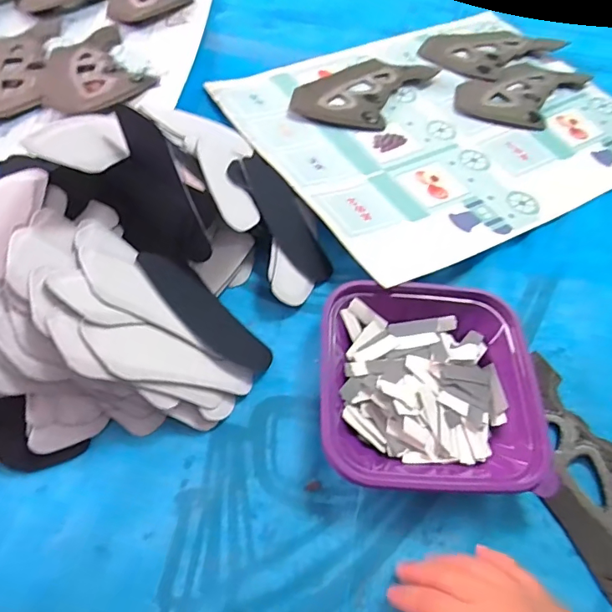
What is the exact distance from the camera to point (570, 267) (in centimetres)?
52.0

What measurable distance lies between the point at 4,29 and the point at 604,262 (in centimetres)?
85.7

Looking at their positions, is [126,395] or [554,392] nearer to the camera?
[126,395]

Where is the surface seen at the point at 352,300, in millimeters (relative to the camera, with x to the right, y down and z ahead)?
(43, -5, 442)

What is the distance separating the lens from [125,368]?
1.173 feet

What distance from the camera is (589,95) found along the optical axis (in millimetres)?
701

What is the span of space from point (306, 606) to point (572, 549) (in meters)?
0.21

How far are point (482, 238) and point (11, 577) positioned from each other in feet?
1.67

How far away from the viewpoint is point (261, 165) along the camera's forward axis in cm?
53.4

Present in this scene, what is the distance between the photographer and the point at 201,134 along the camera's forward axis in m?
0.51

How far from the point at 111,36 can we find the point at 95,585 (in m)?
0.69

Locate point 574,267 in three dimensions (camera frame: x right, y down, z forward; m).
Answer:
(0.295, -0.042, 0.520)

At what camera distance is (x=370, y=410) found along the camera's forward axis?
0.41m

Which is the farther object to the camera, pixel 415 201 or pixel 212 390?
pixel 415 201

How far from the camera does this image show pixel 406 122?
0.63 metres

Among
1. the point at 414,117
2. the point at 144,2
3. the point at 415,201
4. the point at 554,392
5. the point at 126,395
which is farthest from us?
the point at 144,2

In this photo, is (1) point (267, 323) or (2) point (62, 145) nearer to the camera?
(2) point (62, 145)

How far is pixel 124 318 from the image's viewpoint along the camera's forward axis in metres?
0.37

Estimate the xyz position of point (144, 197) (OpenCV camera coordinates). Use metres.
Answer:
(-0.143, -0.096, 0.418)

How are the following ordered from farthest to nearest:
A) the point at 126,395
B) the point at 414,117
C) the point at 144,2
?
1. the point at 144,2
2. the point at 414,117
3. the point at 126,395

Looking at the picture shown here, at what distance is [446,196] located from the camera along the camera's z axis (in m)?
0.55

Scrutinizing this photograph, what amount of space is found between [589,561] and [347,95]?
571 mm

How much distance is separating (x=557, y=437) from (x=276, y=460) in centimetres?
24.9
